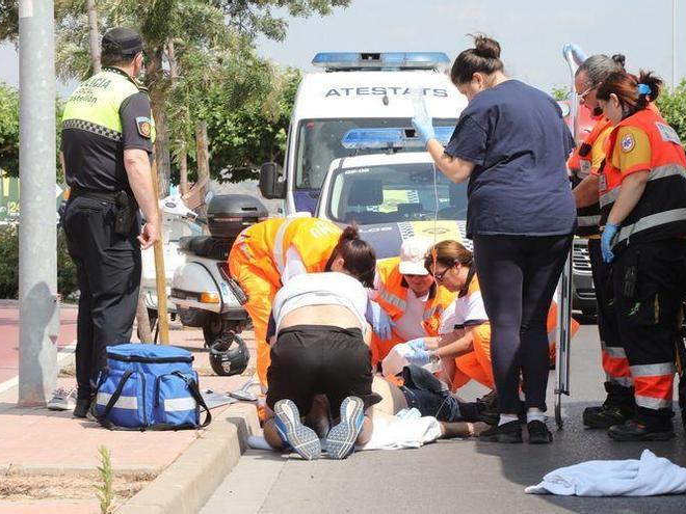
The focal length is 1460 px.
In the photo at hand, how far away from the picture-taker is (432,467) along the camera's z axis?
6.93m

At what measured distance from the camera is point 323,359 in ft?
22.9

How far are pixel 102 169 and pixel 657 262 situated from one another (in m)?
2.98

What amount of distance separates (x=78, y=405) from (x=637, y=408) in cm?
301

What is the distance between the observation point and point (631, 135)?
24.2ft

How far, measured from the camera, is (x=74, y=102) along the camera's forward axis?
315 inches

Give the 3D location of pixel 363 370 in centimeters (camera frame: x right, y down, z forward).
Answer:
(10, 55, 709)

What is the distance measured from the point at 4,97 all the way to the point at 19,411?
92.3 ft

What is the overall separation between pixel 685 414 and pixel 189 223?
10.7 meters

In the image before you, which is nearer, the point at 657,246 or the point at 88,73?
the point at 657,246

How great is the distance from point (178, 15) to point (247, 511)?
14403 millimetres

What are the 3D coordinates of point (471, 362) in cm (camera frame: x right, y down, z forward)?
(74, 61, 837)

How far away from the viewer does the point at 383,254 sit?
1031cm

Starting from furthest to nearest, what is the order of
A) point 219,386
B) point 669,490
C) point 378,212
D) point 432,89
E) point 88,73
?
1. point 88,73
2. point 432,89
3. point 378,212
4. point 219,386
5. point 669,490

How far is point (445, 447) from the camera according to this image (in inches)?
298

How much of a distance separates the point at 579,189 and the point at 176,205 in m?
8.69

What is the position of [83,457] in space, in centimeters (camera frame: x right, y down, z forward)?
(-116, 90, 654)

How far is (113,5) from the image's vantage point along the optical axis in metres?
19.5

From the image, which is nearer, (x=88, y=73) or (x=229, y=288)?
(x=229, y=288)

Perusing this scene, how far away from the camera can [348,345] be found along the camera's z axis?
7.05 meters

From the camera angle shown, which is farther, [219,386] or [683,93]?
[683,93]

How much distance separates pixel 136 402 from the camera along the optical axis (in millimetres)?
7358

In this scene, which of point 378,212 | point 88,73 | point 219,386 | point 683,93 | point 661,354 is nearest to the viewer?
point 661,354
